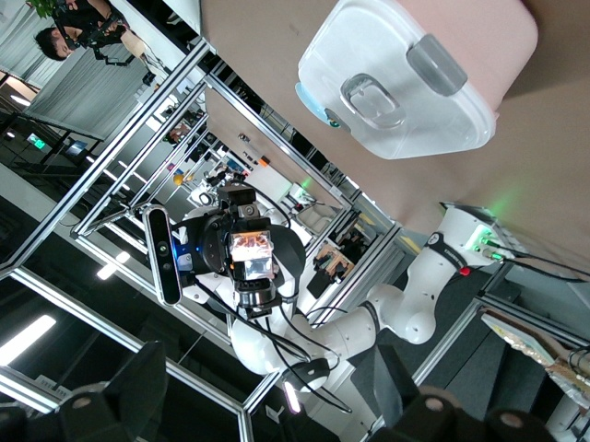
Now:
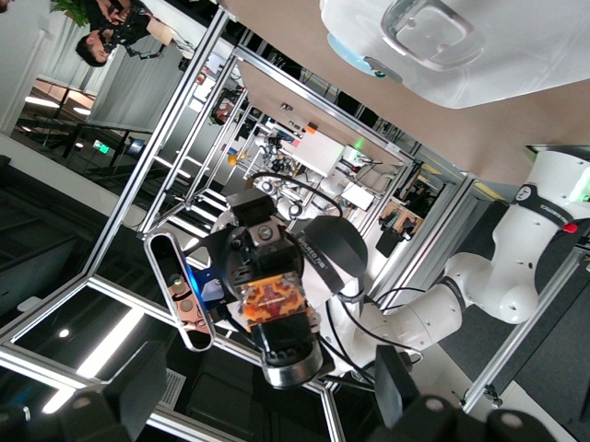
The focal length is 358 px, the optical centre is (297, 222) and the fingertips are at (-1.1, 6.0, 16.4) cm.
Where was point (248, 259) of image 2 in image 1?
[233, 228]
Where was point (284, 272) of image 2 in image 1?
[262, 231]
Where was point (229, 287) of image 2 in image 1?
[204, 258]
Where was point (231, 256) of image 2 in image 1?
[210, 234]
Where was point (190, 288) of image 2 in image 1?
[171, 255]
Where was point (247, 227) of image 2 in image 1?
[236, 206]
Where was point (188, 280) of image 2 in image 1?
[171, 248]
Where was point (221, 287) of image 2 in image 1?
[191, 262]
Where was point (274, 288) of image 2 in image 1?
[255, 240]
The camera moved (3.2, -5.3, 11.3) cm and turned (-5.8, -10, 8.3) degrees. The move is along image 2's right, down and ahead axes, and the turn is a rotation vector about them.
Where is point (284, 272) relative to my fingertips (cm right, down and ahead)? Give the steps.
Match in image 1: (262, 231)
Lens distortion: small
With the camera's turn undone = (262, 231) rotated by (5.8, 10, -8.3) degrees = (324, 195)
Shift in y = 195 − 272 = -77 px
Pixels from centre = 195 − 222 = -27 px
Depth = (focal length × move down − pixels from centre × move ahead) ÷ shift = (358 × (-5.3) − (-27) × 11.3) ÷ (-77) = (-1897.4 − (-305.1)) ÷ (-77) = -1592.3 ÷ (-77) = 20.7 cm
Right of the camera = (x − centre x) × depth ÷ focal length = (284 − 297) × 20.7 ÷ 358 = -0.8 cm
Down from the camera = (y − centre y) × depth ÷ focal length = (272 − 222) × 20.7 ÷ 358 = 2.9 cm
From the fingertips = (right, down, depth) − fingertips = (-0.8, 2.9, 20.7) − (-1.1, 6.0, 16.4) = (0.3, -3.1, 4.3) cm
Between the fingers? no
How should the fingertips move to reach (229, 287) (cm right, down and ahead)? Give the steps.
Match in image 1: (204, 258)
Lens distortion: small
With the camera's turn undone = (204, 258) rotated by (5.8, 10, -8.3) degrees = (272, 229)
Shift in y = 229 − 287 = -58 px
Pixels from centre = 229 − 222 = 7 px
Depth = (focal length × move down − pixels from centre × move ahead) ÷ shift = (358 × (-5.3) − 7 × 11.3) ÷ (-58) = (-1897.4 − 79.1) ÷ (-58) = -1976.5 ÷ (-58) = 34.1 cm
Right of the camera = (x − centre x) × depth ÷ focal length = (229 − 297) × 34.1 ÷ 358 = -6.5 cm
Down from the camera = (y − centre y) × depth ÷ focal length = (287 − 222) × 34.1 ÷ 358 = 6.2 cm
From the fingertips = (right, down, depth) − fingertips = (-6.5, 6.2, 34.1) − (-1.1, 6.0, 16.4) = (-5.4, 0.2, 17.7) cm
Between the fingers? no
